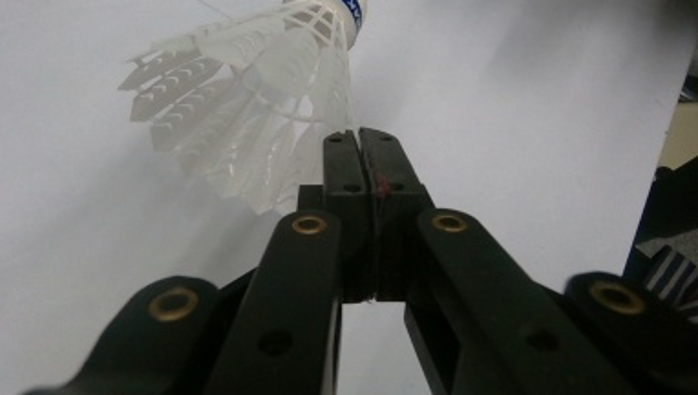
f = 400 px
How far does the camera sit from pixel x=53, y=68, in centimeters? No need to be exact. Close to 16cm.
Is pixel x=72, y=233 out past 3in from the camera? yep
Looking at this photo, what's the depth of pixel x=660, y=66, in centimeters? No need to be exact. It's roughly 22cm from the lens.
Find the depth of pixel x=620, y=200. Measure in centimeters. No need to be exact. That's 20cm.
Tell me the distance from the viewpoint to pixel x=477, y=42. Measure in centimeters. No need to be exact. It's roughly 20cm from the lens.
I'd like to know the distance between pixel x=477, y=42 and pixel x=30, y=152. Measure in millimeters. That's roughly 211mm.
